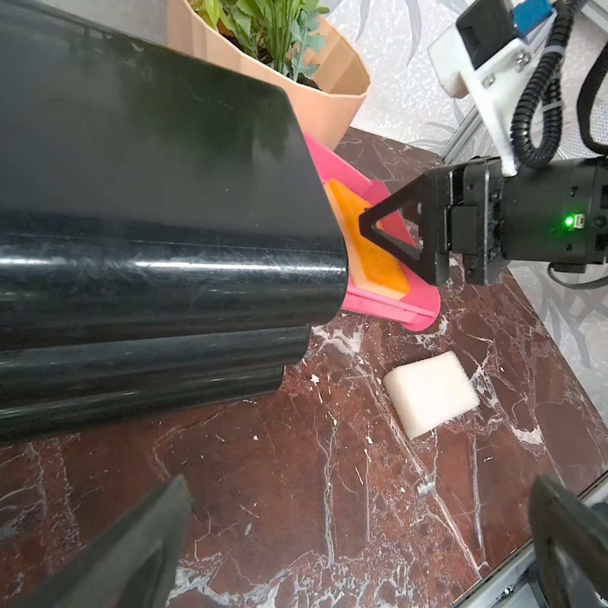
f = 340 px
Work out how far the gripper fingertips are from the pale foam block at <430, 389>.
[1] 18.4 cm
[2] 31.2 cm
2

Work out how far the gripper fingertips are from the sponge at <376, 273>.
[1] 48.6 cm
[2] 22.2 cm
[3] 106.5 cm
2

